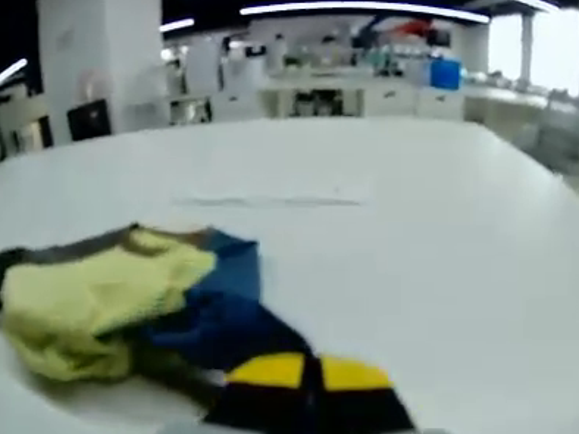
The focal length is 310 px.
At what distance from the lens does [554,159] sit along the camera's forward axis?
1665 millimetres

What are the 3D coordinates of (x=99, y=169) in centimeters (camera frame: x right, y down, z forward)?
(-50.8, -12.2, 70.4)

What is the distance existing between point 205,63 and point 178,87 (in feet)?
1.239

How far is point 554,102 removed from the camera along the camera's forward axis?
1727mm

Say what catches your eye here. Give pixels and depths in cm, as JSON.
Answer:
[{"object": "garment", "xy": [102, 297], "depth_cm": 19.0}]

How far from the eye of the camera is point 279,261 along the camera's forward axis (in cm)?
32.5

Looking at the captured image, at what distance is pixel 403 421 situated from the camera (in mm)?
66

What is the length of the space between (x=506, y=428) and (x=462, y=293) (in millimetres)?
142

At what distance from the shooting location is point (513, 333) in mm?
198

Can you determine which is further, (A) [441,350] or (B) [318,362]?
(A) [441,350]

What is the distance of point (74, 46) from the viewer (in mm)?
2017

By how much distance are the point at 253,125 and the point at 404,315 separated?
2.693 ft

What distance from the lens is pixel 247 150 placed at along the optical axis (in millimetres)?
698

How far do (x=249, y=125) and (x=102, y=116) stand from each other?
6.702 feet

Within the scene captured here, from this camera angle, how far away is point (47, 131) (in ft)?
8.351

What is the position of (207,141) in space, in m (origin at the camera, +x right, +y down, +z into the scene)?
(-0.224, -0.203, 0.807)

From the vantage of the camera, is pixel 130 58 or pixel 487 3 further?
pixel 487 3

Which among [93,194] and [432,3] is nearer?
[93,194]
